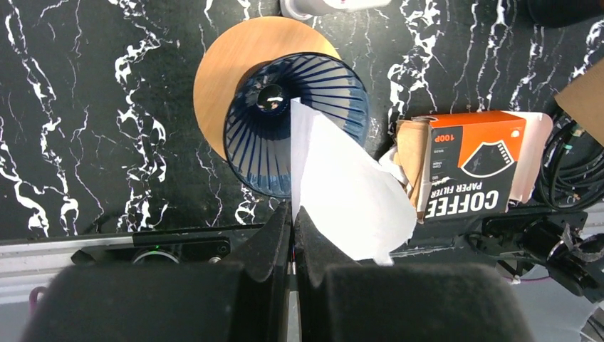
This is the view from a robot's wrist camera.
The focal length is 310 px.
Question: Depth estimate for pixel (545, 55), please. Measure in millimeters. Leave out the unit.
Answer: 415

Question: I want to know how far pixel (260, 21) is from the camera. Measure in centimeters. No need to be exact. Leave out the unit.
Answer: 21

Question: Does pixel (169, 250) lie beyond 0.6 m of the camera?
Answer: no

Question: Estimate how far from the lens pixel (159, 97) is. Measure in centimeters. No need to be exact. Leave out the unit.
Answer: 35

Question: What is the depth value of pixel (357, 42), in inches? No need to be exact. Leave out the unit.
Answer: 14

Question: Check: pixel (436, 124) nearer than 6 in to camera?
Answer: no

